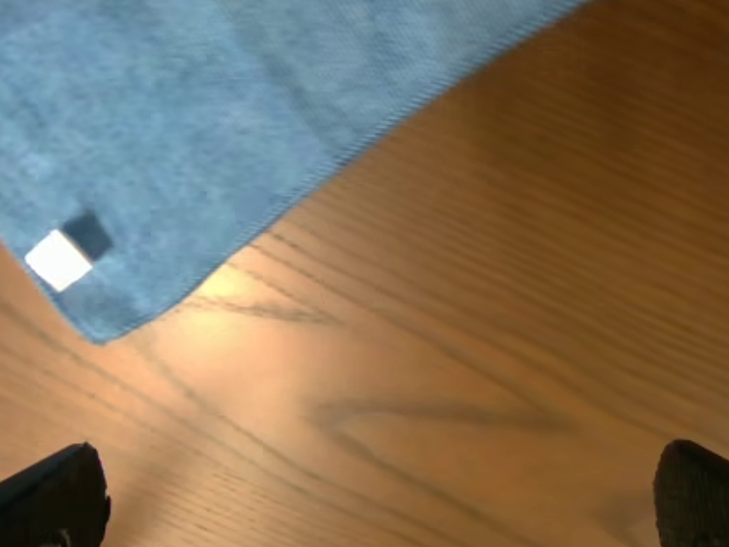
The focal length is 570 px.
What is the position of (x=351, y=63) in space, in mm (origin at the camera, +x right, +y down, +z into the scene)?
(-5, -76, 207)

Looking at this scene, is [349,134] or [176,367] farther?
[176,367]

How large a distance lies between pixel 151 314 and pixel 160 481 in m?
0.092

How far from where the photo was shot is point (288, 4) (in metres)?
0.203

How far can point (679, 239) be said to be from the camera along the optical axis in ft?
0.702

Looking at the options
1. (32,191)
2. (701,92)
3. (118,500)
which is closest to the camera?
(701,92)

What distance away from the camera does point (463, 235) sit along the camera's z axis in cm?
22.5

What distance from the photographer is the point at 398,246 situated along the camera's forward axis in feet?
0.753

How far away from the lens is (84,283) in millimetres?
251

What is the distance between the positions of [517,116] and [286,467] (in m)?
0.188

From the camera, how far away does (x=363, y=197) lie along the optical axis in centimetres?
22.6

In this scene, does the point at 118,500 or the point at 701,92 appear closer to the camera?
the point at 701,92

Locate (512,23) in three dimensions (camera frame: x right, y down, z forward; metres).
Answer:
(0.051, -0.085, 0.194)

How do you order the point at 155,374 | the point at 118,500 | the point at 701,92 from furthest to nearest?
the point at 118,500 → the point at 155,374 → the point at 701,92

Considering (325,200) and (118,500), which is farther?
(118,500)

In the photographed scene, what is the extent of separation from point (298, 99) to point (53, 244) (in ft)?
0.414

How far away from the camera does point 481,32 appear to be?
0.197 meters

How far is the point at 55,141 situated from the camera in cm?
23.4

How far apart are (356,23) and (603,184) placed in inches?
4.25

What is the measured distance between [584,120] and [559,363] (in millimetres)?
98

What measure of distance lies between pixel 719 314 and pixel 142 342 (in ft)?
0.802

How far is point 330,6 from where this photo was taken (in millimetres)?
201

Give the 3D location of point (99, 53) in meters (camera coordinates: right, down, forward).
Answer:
(-0.102, -0.085, 0.220)
